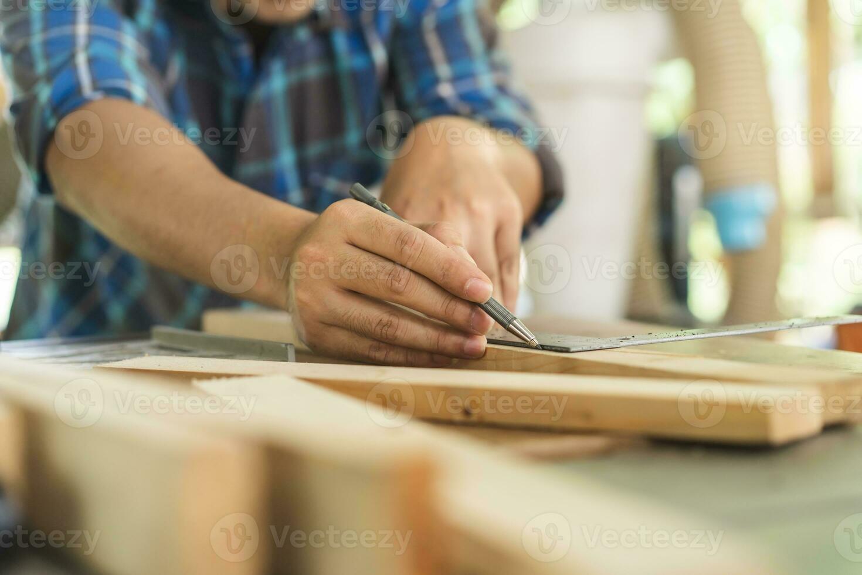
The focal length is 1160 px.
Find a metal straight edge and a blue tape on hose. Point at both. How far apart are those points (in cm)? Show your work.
Metal straight edge: pixel (223, 343), depth ~ 66.6 cm
Blue tape on hose: pixel (742, 215), depth ~ 125.6 cm
Offset in the image plane ~ 47.1 cm
Depth offset = 125.6 - 66.6 = 59.0 cm
Total distance = sqrt(offset in the image plane**2 + depth offset**2) = sqrt(47.1**2 + 59.0**2) = 75.5 cm
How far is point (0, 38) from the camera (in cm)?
91.2
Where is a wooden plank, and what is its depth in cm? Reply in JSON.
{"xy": [547, 398], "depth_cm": 51.3}
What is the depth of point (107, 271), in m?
1.03
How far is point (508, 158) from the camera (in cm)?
92.0
